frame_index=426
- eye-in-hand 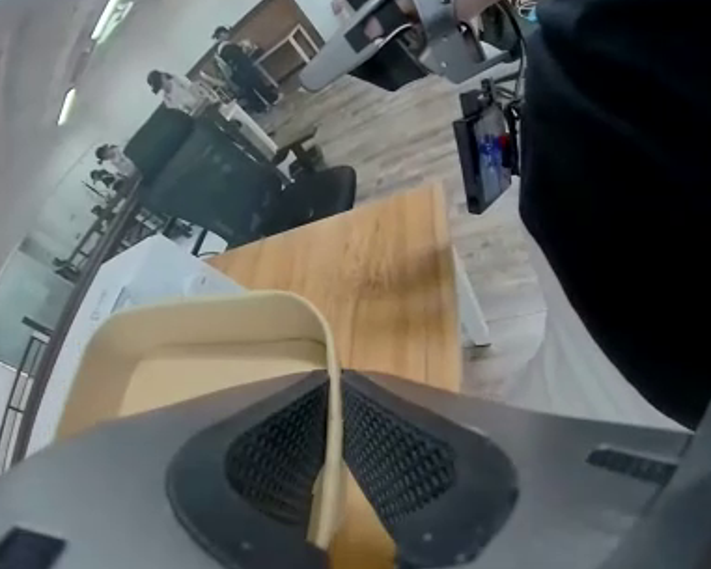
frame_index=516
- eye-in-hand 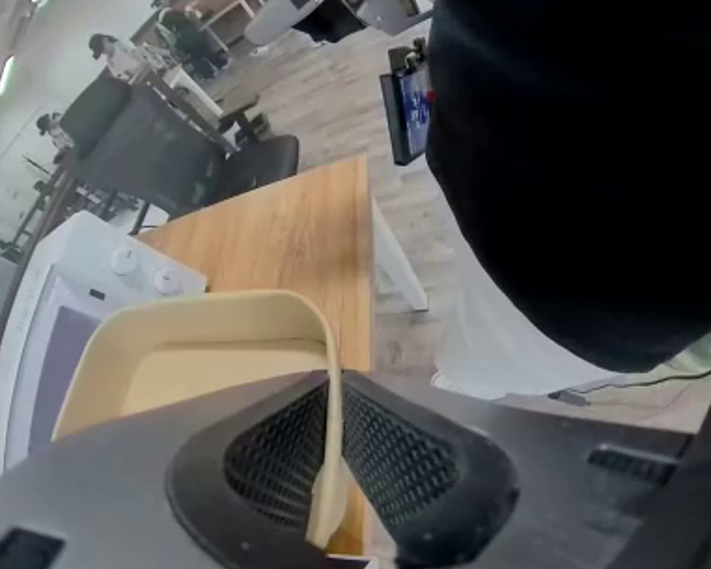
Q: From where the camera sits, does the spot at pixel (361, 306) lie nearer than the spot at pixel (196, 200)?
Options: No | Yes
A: Yes
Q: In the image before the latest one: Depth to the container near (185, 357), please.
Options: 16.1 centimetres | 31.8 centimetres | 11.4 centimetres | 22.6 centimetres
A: 16.1 centimetres
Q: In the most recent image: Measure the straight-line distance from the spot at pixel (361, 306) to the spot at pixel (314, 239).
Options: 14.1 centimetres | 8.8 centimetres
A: 14.1 centimetres
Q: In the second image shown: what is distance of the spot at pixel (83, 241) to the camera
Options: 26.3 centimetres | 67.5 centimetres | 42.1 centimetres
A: 26.3 centimetres
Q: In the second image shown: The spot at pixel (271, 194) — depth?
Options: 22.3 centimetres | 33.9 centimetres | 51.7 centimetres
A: 51.7 centimetres
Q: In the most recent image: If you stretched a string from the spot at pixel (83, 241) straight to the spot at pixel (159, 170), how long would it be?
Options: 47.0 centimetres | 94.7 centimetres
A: 94.7 centimetres
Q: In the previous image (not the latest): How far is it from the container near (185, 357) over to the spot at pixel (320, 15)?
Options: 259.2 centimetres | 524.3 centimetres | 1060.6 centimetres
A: 524.3 centimetres
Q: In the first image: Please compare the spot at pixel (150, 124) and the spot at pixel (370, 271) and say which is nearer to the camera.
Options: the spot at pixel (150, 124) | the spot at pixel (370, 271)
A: the spot at pixel (370, 271)
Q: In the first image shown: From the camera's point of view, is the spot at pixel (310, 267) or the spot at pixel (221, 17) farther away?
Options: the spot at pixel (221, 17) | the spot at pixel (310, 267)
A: the spot at pixel (221, 17)
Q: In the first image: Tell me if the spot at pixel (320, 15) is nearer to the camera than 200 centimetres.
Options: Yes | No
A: No
